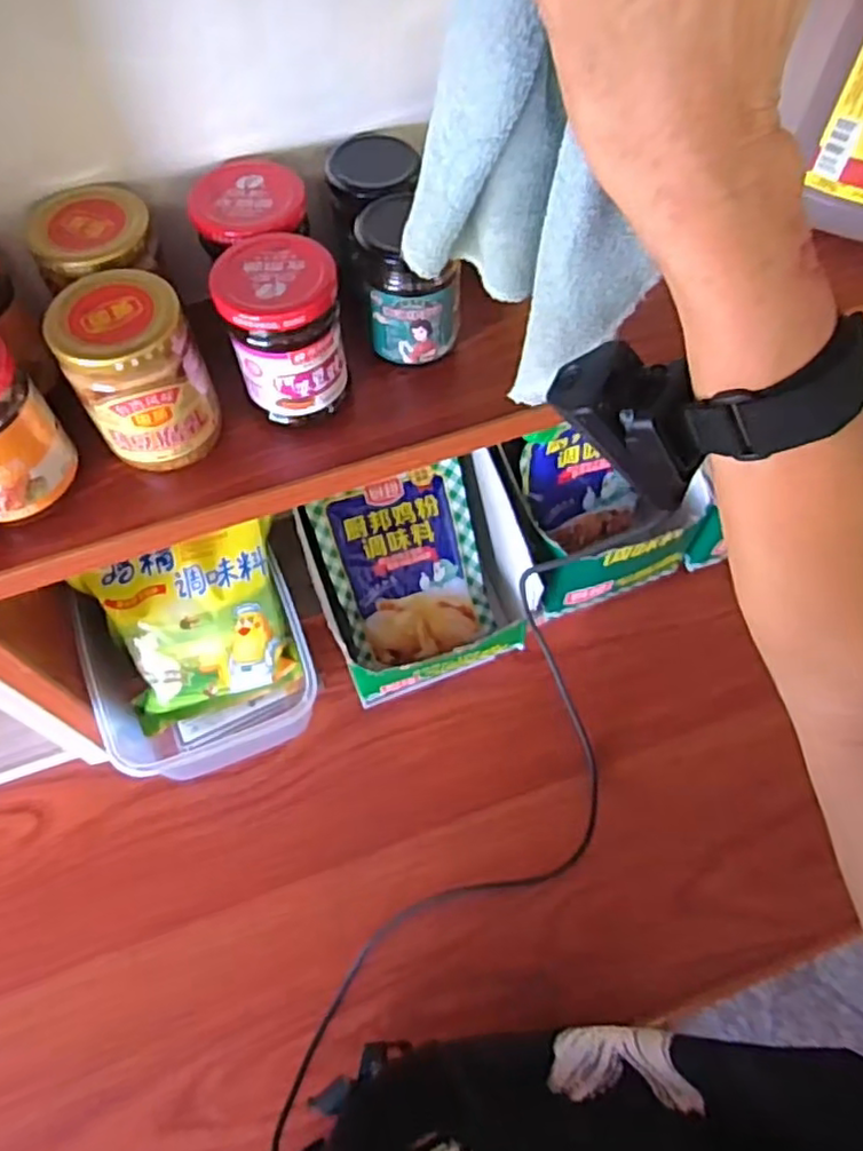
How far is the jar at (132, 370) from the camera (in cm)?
39.0
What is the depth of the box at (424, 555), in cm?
63.3
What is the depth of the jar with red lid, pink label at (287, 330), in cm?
41.3
